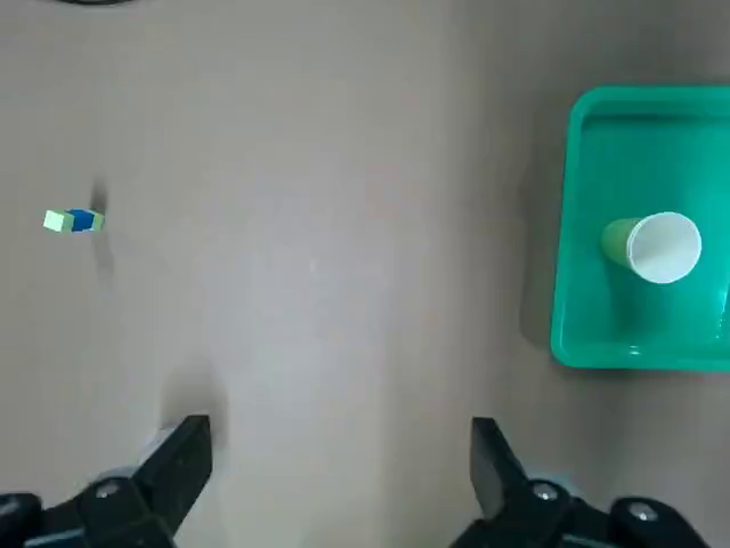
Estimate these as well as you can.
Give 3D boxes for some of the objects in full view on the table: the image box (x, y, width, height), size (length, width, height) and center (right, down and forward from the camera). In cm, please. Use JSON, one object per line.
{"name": "blue and green block", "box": [43, 209, 62, 24], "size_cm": [2.9, 2.7, 7.0], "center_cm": [-35.9, -6.9, 55.2]}

